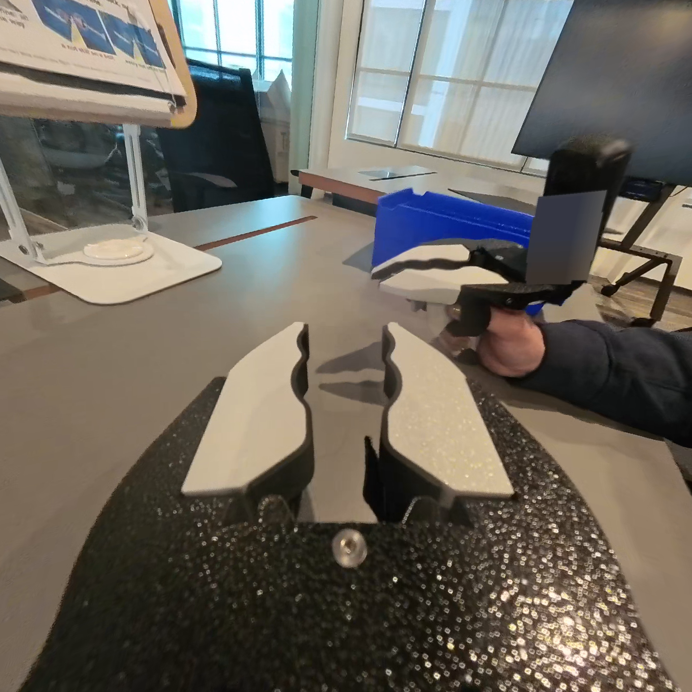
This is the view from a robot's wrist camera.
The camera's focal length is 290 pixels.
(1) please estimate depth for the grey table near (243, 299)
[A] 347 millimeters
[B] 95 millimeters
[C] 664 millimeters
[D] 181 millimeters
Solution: A
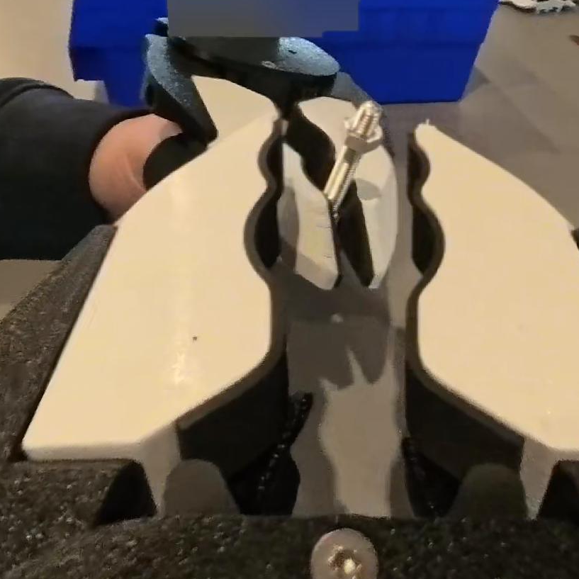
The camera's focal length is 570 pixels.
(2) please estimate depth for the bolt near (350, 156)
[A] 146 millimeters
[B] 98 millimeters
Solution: A
